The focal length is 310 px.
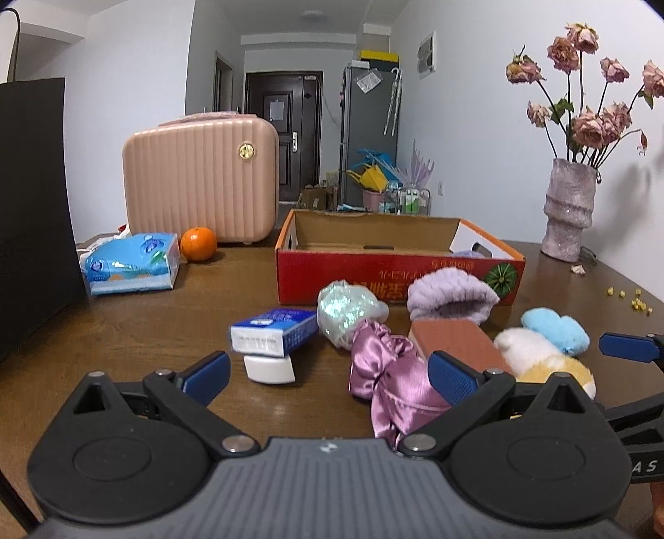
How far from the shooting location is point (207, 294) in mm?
385

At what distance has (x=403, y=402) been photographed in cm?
18.0

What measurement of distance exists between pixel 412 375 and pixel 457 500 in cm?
15.4

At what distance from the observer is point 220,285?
41.3 cm

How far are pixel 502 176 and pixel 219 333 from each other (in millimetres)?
1345

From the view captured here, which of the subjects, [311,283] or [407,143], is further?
[407,143]

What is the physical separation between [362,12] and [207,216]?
12.204 feet

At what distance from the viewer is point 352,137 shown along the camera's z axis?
2.830 meters

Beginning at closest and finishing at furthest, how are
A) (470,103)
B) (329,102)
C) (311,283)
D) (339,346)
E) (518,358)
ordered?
(518,358) < (339,346) < (311,283) < (470,103) < (329,102)

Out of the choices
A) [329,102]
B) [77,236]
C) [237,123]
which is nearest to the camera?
[237,123]

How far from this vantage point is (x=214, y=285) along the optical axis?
41.2 centimetres

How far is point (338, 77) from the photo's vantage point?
399.3 cm

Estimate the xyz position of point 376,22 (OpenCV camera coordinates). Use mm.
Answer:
(540, -3005, 2703)

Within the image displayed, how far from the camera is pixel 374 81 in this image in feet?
8.500

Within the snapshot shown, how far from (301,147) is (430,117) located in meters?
2.898

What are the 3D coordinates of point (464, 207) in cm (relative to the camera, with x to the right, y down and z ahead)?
(73.8, -38.3, 157.2)

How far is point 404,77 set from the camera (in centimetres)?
246.9

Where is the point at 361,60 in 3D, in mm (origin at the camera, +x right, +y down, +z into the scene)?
(321, -2253, 2638)

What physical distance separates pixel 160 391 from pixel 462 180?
178.1 cm

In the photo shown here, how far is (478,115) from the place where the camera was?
130.8 centimetres

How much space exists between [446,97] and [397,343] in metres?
1.969

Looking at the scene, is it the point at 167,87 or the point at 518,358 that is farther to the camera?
the point at 167,87

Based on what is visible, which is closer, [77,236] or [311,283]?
[311,283]
